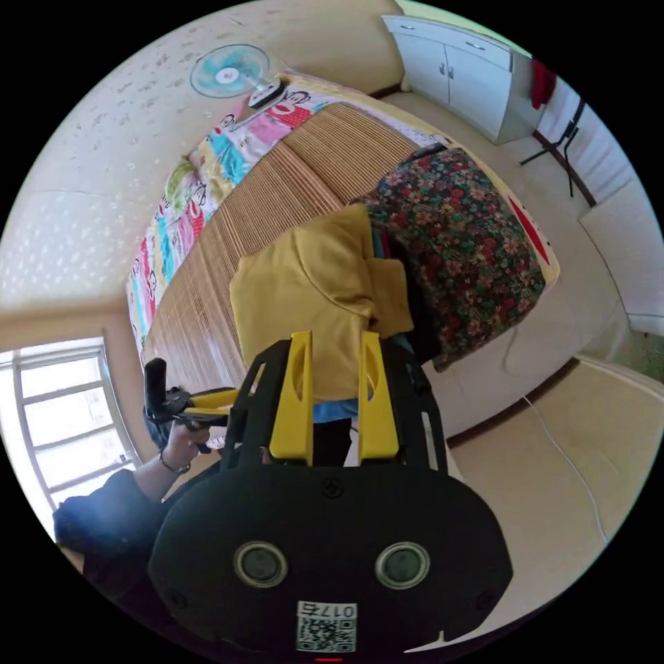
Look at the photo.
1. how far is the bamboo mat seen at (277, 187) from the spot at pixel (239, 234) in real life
19.8 cm.
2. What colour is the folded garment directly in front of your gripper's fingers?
Mustard yellow
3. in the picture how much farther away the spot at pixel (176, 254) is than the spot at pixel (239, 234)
21.0 cm.
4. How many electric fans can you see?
There is one electric fan.
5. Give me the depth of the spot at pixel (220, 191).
57.1 cm.
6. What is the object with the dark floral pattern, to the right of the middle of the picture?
It is a piece of dark fabric with a floral print, which looks like a cushion or folded cloth.
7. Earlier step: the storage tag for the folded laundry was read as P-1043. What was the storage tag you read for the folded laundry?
P-1043
